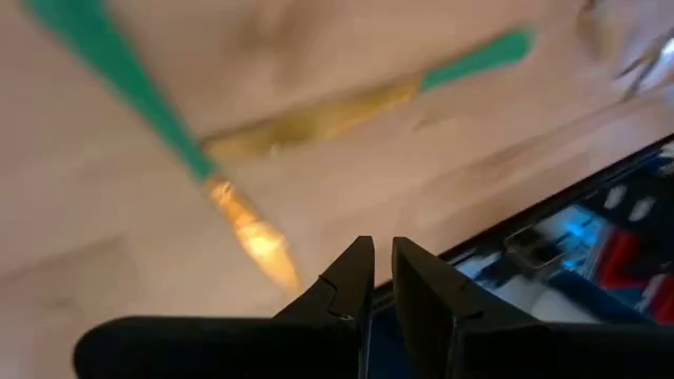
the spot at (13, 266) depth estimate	16.4 centimeters
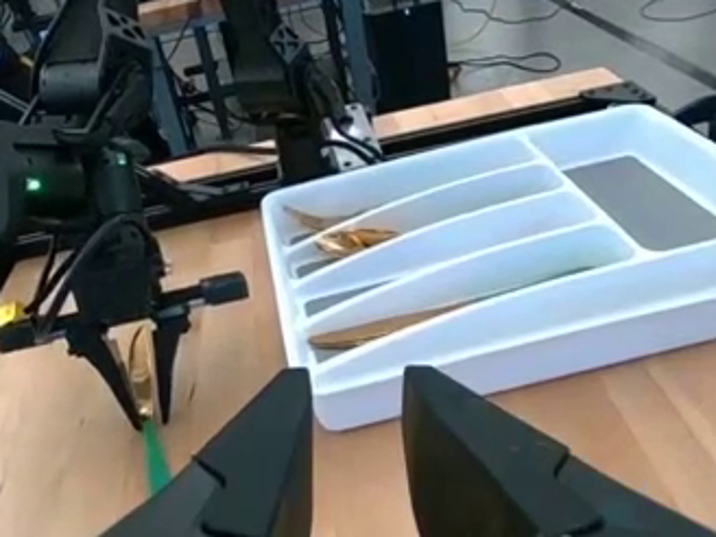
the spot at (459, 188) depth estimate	66.1 centimeters
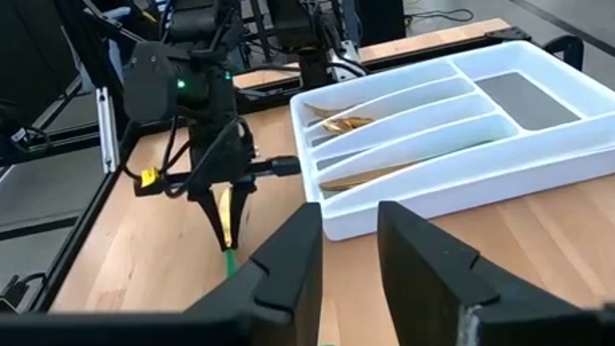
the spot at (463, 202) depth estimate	47.1 centimeters
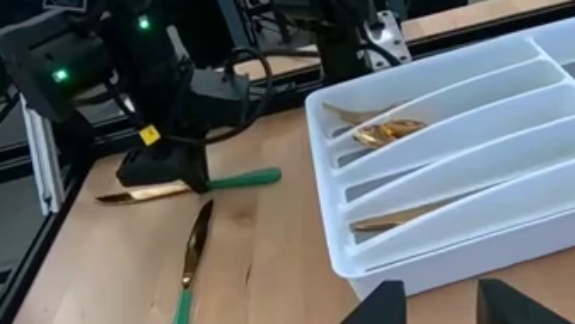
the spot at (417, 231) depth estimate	42.3 centimeters
